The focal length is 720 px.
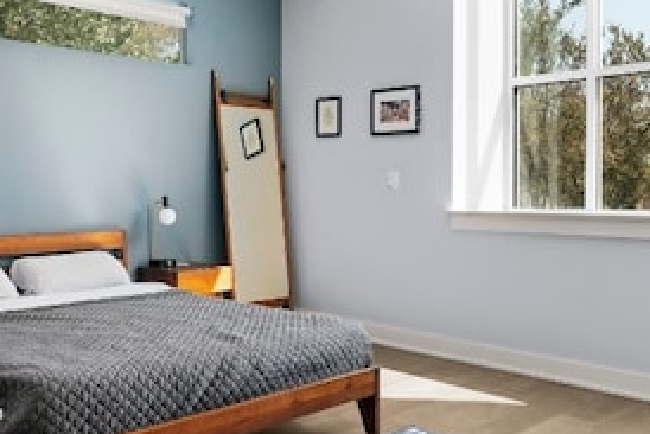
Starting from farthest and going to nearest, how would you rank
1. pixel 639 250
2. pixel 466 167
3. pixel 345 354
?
pixel 466 167 > pixel 639 250 > pixel 345 354

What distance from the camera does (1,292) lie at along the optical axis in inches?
141

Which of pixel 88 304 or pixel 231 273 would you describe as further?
pixel 231 273

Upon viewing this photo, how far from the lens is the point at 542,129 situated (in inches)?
184

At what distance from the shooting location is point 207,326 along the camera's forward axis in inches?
121

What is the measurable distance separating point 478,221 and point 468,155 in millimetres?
471

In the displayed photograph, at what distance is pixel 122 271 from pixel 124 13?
170cm

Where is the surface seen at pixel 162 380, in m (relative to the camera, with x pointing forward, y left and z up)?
(2.42, 0.56, -0.55)

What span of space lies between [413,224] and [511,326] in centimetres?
90

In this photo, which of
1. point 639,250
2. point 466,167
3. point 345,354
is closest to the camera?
point 345,354

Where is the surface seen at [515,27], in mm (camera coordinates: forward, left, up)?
(4774, -1211, 1233)

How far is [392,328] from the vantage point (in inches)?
198

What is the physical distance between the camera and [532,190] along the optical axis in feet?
15.5

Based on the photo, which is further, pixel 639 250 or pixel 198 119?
pixel 198 119

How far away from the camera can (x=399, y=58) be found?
4.92 metres

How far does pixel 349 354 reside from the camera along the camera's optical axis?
3122mm

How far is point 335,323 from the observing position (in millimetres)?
3248

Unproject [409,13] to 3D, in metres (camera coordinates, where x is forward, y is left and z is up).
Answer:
(4.85, -0.54, 1.37)

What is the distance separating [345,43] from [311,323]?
264 centimetres

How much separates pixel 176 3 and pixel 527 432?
345cm

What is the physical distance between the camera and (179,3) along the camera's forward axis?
4885mm

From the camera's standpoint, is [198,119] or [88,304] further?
[198,119]

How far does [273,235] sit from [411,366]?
1571 millimetres
